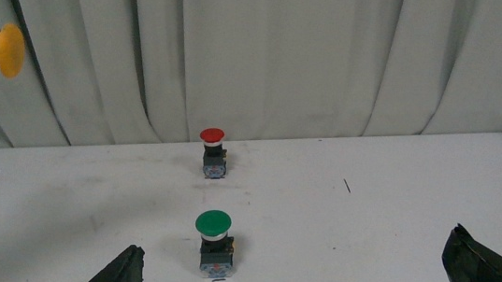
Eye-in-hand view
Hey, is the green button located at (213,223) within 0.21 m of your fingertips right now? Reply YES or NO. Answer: NO
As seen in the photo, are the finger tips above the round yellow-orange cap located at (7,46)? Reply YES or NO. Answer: NO
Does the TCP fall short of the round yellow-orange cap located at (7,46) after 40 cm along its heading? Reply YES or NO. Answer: NO
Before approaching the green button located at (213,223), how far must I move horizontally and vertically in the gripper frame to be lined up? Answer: 0.048 m left / 0.187 m down
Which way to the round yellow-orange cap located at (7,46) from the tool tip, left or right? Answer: left
